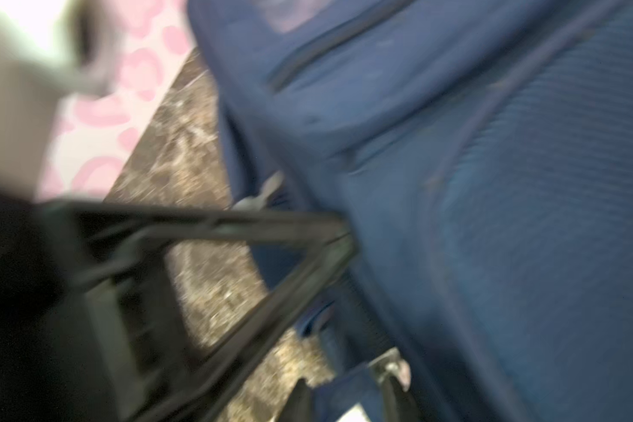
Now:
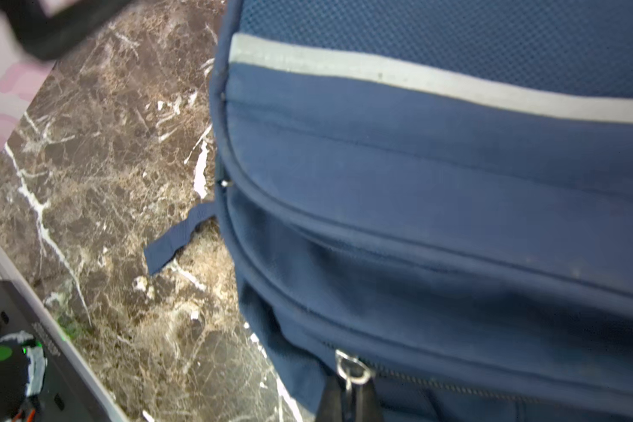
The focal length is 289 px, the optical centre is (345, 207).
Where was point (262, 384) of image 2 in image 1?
out of view
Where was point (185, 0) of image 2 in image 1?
hidden
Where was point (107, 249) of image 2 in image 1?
hidden
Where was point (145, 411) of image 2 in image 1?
out of view
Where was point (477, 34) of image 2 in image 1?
out of view
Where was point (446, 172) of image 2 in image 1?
out of view
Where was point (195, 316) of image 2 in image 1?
out of view
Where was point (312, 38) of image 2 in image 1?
out of view
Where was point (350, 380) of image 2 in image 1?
moved
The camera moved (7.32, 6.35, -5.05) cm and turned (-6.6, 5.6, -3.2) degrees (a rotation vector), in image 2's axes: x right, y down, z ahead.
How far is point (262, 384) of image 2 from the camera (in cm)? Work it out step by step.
Match in image 1: out of view, so can't triangulate
Depth by eye ≈ 20.6 cm
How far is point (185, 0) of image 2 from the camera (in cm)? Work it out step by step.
Match in image 1: hidden, so can't triangulate
Depth by eye ≈ 31.4 cm
